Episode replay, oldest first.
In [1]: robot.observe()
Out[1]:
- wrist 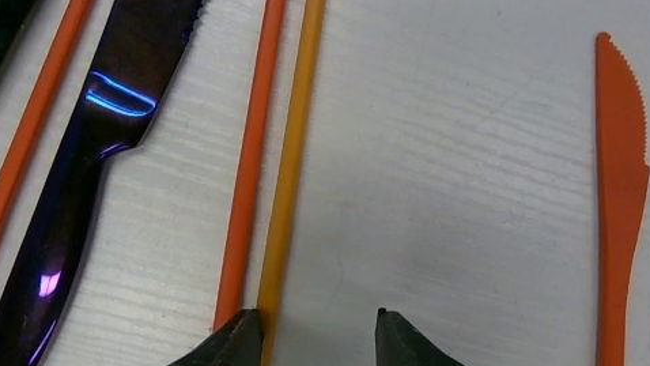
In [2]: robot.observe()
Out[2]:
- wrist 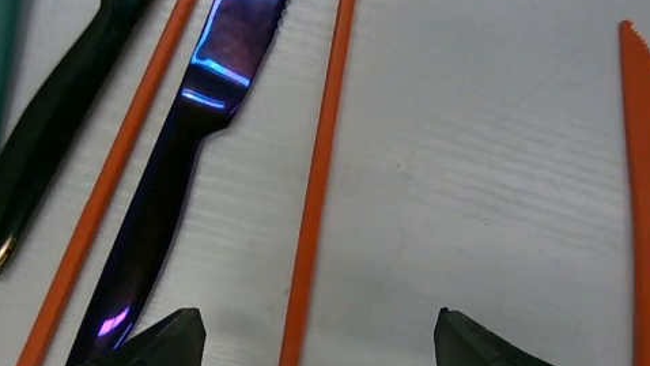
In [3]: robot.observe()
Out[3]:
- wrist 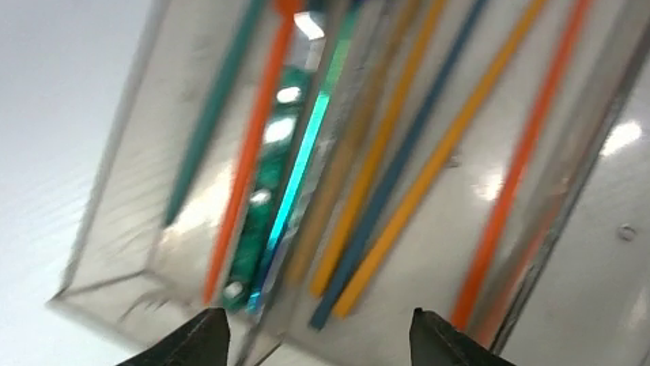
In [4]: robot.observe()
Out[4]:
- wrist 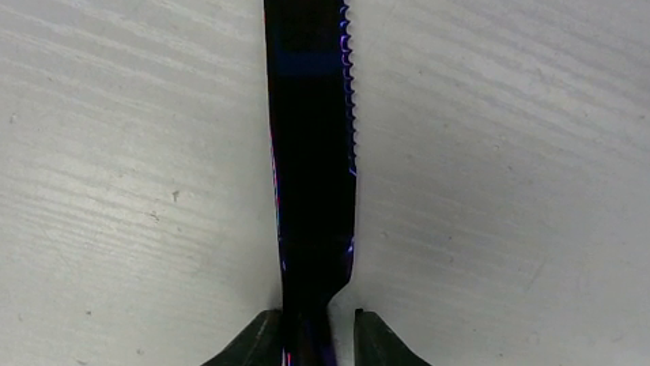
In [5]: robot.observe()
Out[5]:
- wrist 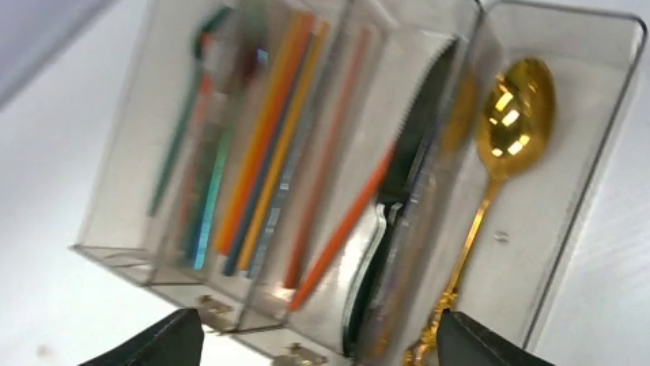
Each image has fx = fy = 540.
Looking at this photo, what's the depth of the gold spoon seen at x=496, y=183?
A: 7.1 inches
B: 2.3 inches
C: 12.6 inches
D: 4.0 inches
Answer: C
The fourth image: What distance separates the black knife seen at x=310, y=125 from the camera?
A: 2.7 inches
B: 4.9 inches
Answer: B
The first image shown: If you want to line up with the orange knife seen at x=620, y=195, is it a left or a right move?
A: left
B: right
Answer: B
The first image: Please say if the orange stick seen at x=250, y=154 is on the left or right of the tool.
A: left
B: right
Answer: A
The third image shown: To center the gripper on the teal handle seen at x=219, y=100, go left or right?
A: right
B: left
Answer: B
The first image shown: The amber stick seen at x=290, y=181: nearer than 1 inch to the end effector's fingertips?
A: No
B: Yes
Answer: A
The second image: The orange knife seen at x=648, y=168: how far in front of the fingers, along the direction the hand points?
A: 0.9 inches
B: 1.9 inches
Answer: B
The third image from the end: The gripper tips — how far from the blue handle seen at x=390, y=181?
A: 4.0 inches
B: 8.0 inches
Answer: A
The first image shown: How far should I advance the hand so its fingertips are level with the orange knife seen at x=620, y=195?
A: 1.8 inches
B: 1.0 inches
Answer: B
